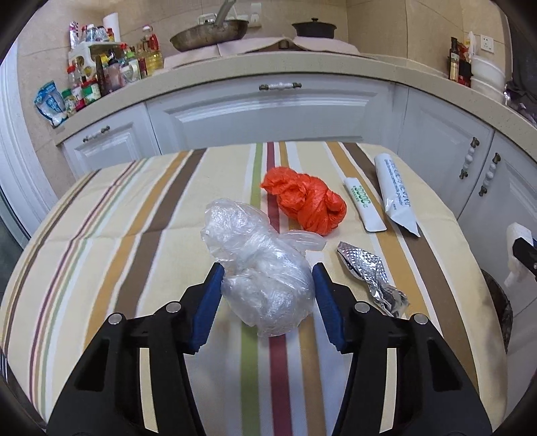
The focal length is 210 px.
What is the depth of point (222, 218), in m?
0.118
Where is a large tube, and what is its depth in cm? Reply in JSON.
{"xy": [396, 194], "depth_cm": 20.1}
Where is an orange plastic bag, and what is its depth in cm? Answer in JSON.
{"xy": [307, 203], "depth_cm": 17.5}
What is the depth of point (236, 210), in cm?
11.9
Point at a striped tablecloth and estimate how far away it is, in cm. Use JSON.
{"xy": [134, 234], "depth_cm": 21.1}
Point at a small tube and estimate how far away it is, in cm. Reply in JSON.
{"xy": [362, 208], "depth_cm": 20.7}
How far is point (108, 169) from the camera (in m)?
0.382
